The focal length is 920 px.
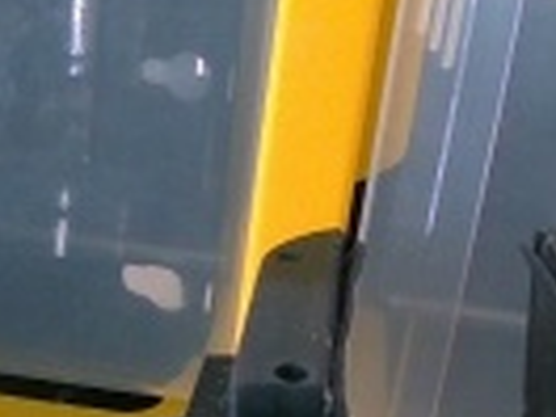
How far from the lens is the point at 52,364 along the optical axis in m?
0.128

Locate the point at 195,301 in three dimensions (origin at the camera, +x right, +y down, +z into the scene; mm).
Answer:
(-11, 13, 123)

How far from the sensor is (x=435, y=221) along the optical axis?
96 mm

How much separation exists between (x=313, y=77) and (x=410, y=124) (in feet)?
0.041

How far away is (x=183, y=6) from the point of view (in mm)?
116

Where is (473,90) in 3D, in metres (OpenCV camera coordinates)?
(0.022, -0.013, 0.100)

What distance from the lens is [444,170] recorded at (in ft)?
0.318

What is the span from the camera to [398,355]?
3.80 inches

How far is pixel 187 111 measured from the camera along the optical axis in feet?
0.388

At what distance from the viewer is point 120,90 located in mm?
119

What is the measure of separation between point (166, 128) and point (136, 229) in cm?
1.4

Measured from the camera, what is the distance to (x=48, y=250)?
0.410 feet

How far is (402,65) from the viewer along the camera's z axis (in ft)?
0.344

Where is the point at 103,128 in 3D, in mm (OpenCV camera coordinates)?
(-22, -10, 120)
